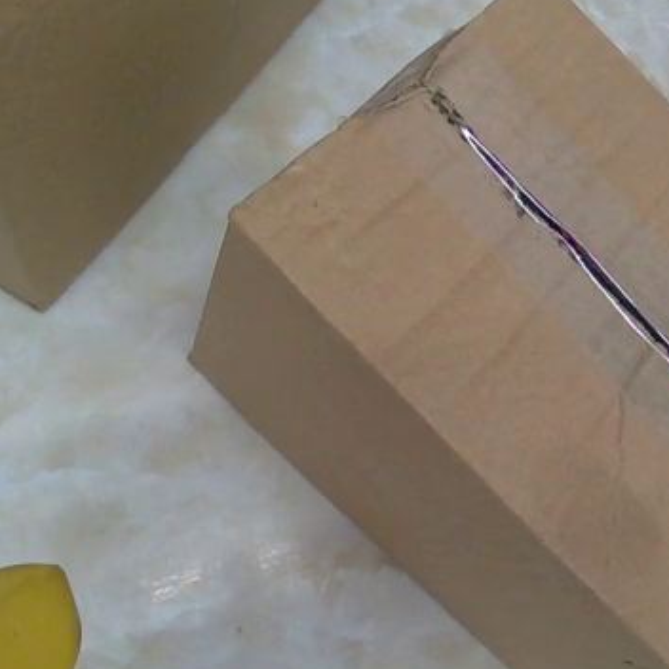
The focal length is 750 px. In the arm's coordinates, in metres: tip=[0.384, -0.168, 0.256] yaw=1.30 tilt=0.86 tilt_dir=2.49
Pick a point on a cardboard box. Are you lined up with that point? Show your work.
Cardboard box: pixel (512, 314)
Spot straight below the gripper: (204, 591)
Gap right in the image ≈ 0.051 m
Gap up in the image ≈ 0.071 m
Image right, in the arm's axes = (cos(yaw), sin(yaw)) = (cos(1.30), sin(1.30)) = (0.267, 0.964)
Image up, in the arm's axes = (-sin(yaw), cos(yaw)) = (-0.964, 0.267)
Move = gap right × image right + gap up × image up = 0.051 × (0.267, 0.964) + 0.071 × (-0.964, 0.267) = (-0.055, 0.068) m
New position = tip + move = (0.384, -0.168) + (-0.055, 0.068) = (0.329, -0.100) m
Length of the move = √((-0.055)² + 0.068²) = 0.087 m
Lined up (within 0.02 m)? 0.087 ≥ 0.02, so no
